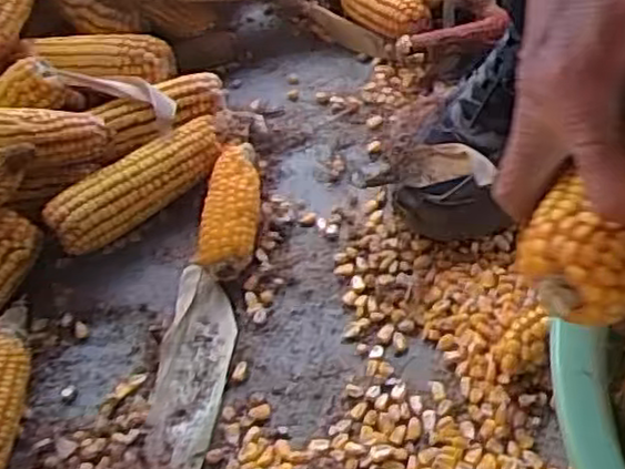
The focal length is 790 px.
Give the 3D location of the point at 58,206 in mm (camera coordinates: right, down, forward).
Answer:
(-171, -20, 577)

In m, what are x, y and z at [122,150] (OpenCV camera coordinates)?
(-0.140, -0.065, 0.621)

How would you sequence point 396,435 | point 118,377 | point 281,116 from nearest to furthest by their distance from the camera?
point 396,435, point 118,377, point 281,116

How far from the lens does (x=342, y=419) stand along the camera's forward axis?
490 mm

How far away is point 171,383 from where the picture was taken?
52.2 cm

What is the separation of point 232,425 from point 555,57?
12.73 inches

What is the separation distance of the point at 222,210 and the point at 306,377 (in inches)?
5.12

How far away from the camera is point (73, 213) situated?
0.573 metres

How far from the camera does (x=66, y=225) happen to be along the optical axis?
57.3 centimetres

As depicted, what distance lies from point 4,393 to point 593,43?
1.349ft

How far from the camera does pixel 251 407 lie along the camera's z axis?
19.98 inches

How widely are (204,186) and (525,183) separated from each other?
13.78 inches

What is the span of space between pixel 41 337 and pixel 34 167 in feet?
0.376

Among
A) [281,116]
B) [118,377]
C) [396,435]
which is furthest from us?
[281,116]

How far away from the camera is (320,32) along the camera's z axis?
712 mm

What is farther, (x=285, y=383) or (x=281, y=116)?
(x=281, y=116)

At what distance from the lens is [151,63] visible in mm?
670

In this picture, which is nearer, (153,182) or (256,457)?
(256,457)

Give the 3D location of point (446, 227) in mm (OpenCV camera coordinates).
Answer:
(90, -4, 525)

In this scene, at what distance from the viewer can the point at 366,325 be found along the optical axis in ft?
1.718

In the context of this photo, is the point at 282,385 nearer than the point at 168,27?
Yes

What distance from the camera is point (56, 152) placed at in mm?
583

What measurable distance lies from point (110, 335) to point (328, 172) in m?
0.190
